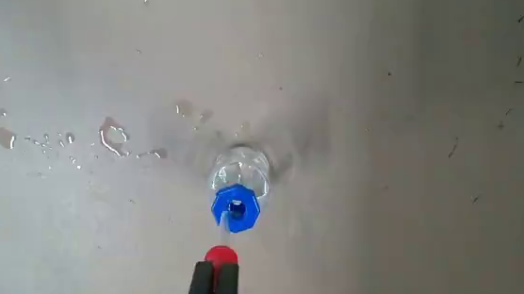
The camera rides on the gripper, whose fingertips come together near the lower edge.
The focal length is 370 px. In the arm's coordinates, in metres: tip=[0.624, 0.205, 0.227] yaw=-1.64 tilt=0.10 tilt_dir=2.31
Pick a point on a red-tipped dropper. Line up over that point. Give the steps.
Red-tipped dropper: pixel (221, 254)
Where the gripper would land: (238, 197)
Error right in the image ≈ 0.000 m
Error up in the image ≈ 0.008 m (measured parallel to the ground, though from here the point appears below the landing spot)
Image right, in the arm's axes = (cos(yaw), sin(yaw)) = (cos(-1.64), sin(-1.64)) = (-0.069, -0.998)
Image up, in the arm's axes = (-sin(yaw), cos(yaw)) = (0.998, -0.069)
Move = error right × image right + error up × image up = 0.000 × (-0.069, -0.998) + 0.008 × (0.998, -0.069) = (0.008, -0.001) m
New position = tip + move = (0.624, 0.205) + (0.008, -0.001) = (0.632, 0.204) m
Length of the move = √(0.008² + (-0.001)²) = 0.008 m
Lined up before moving (within 0.02 m)? 0.008 < 0.02, so yes
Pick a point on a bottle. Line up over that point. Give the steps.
Bottle: pixel (239, 178)
Where the gripper would land: (238, 197)
Error right in the image ≈ 0.000 m
Error up in the image ≈ 0.007 m
Image right, in the arm's axes = (cos(yaw), sin(yaw)) = (cos(-1.64), sin(-1.64)) = (-0.069, -0.998)
Image up, in the arm's axes = (-sin(yaw), cos(yaw)) = (0.998, -0.069)
Move = error right × image right + error up × image up = 0.000 × (-0.069, -0.998) + 0.007 × (0.998, -0.069) = (0.007, 0.000) m
New position = tip + move = (0.624, 0.205) + (0.007, 0.000) = (0.631, 0.205) m
Length of the move = √(0.007² + 0.000²) = 0.007 m
Lined up before moving (within 0.02 m)? 0.007 < 0.02, so yes
